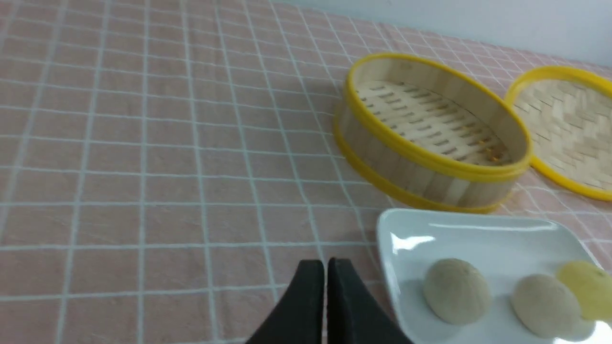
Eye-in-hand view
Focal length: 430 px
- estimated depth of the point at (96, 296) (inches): 11.6
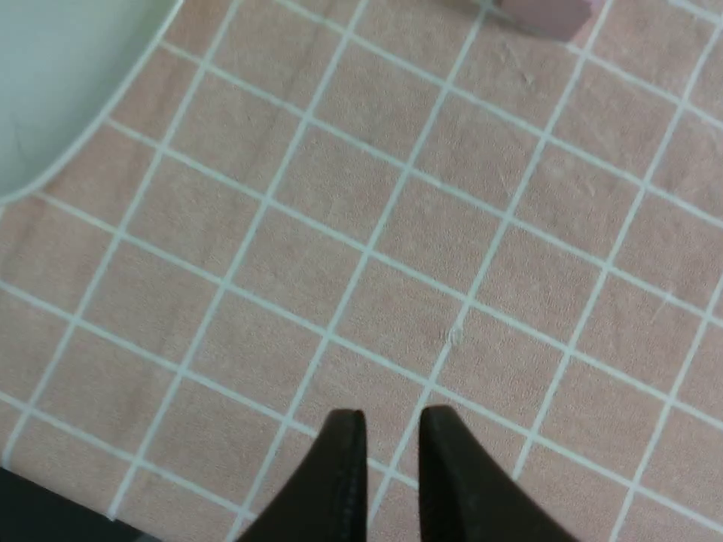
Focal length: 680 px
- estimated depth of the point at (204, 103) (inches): 11.5
